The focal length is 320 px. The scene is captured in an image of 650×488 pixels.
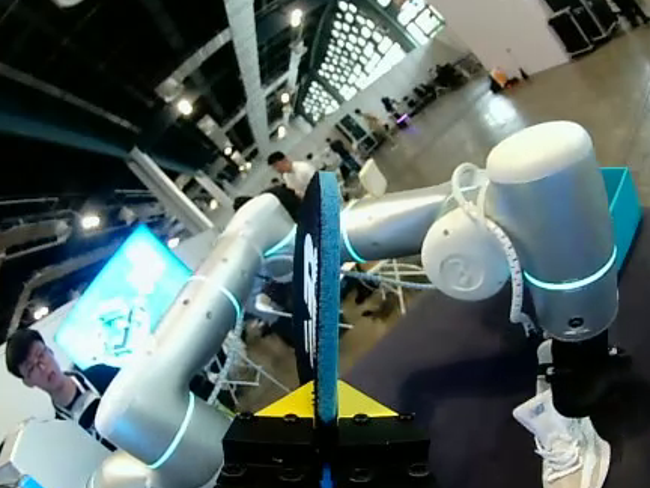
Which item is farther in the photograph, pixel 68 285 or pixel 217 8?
pixel 68 285

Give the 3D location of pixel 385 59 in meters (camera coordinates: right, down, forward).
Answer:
(1.476, -4.584, 6.799)

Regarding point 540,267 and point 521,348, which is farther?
point 521,348

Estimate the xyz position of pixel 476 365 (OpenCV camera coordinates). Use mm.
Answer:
(343, 269, 621)

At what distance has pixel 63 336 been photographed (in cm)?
147.8

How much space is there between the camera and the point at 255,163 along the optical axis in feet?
25.16

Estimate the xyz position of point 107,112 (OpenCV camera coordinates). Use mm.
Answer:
(-4007, -2521, 4498)

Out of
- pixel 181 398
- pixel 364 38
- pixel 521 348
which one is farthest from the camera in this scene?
pixel 364 38

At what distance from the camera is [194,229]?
649.2cm

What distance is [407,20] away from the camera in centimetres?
588.3

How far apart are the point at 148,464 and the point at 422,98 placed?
8.18 metres

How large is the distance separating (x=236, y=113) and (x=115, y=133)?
318.4 centimetres

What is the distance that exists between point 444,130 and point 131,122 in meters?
6.27

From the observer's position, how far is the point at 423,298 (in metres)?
1.00

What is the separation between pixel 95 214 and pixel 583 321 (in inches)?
291.03

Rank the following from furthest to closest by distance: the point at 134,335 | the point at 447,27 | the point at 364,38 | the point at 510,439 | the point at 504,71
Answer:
the point at 364,38
the point at 447,27
the point at 504,71
the point at 134,335
the point at 510,439

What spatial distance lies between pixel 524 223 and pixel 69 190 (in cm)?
692.7

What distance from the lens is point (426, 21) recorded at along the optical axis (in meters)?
5.67

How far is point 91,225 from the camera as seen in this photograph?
5.43 m

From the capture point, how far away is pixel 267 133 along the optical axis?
7.53 metres

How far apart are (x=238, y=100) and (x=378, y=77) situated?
11.574 feet

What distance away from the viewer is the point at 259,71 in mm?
6493
